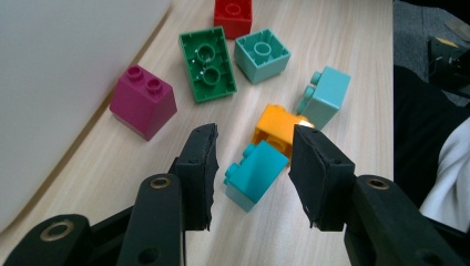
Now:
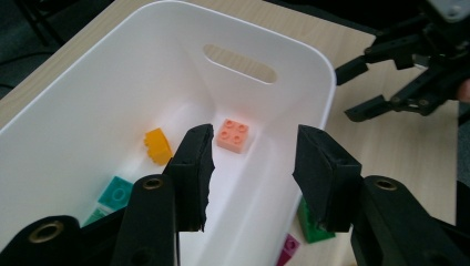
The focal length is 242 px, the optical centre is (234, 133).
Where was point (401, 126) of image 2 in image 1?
out of view
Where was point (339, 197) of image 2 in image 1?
on the gripper
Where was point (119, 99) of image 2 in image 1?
out of view
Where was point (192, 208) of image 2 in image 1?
on the gripper
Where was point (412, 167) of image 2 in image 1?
[342, 22]
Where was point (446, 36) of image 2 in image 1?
out of view
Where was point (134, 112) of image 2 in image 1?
out of view
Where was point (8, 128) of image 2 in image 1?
out of view
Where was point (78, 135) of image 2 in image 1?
out of view
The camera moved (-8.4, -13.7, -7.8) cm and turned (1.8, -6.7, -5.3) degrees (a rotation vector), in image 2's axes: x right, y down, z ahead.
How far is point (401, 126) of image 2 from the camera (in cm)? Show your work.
Same point in image 1: out of view, so can't triangulate
Depth by eye: about 33.5 cm
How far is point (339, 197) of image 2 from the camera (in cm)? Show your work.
Same point in image 1: it moves with the camera, so can't triangulate
Depth by eye: about 7.5 cm
